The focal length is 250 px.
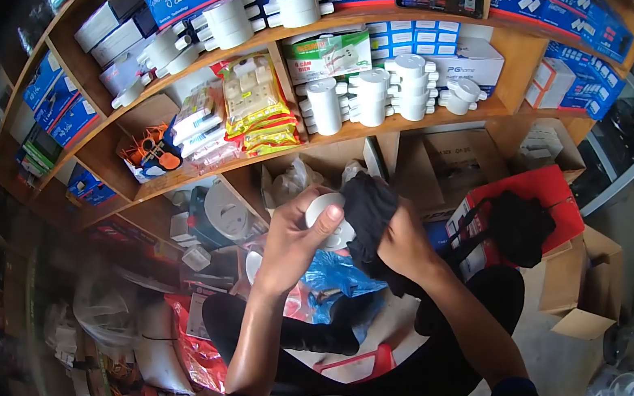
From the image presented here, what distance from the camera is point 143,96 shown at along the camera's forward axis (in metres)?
0.384

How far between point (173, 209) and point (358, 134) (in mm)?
857

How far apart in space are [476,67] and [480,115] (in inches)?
5.73

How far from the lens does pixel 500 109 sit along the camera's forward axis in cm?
57.5

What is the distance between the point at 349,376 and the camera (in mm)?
858

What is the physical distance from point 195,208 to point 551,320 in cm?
175.9

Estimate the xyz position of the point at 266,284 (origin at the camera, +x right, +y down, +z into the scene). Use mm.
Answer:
(-58, 96, 267)

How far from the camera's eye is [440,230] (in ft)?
2.617

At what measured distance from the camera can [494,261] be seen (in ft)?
1.552

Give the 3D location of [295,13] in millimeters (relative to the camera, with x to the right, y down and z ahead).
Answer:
(-45, -306, 329)

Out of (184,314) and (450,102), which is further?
(184,314)

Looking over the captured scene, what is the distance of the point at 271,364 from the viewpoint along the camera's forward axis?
0.995 ft

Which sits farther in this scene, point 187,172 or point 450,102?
point 187,172

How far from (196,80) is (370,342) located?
1164mm

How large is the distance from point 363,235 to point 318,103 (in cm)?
37.2

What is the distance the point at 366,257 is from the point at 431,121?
1.568 feet

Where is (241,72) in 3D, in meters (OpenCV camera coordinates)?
(-0.181, -0.293, 0.513)

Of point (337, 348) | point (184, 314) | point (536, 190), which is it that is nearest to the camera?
point (536, 190)

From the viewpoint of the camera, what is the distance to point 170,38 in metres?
0.316

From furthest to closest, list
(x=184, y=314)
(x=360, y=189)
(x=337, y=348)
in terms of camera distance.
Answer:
(x=184, y=314), (x=337, y=348), (x=360, y=189)

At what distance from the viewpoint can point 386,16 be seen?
336 millimetres

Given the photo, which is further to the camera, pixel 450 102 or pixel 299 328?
pixel 299 328

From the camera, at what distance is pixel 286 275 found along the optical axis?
0.262 meters
